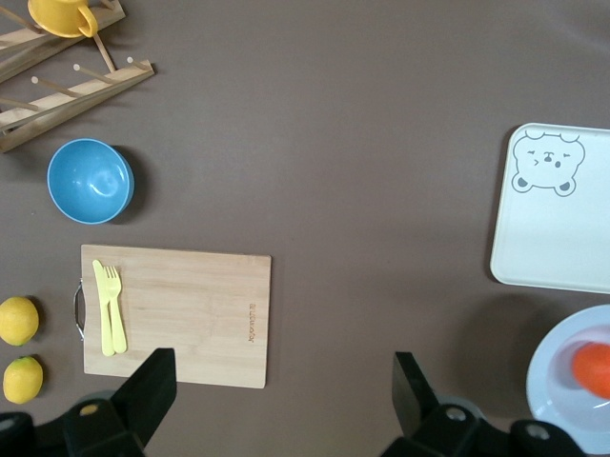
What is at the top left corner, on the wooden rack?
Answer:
A yellow mug
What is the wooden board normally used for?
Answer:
Cutting food on
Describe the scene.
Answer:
A grey-brown tabletop holds kitchen items, seen from above with dark gripper parts at the bottom edge. On the left are a wooden rack with a mug, a blue bowl, two lemons and a cutting board with yellow cutlery. On the right are a white tray with a bear drawing and a pale dish holding an orange-red item.
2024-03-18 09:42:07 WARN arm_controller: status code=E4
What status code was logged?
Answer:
The logged status code was E4.
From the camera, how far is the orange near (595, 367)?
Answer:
Approximately 584 mm.
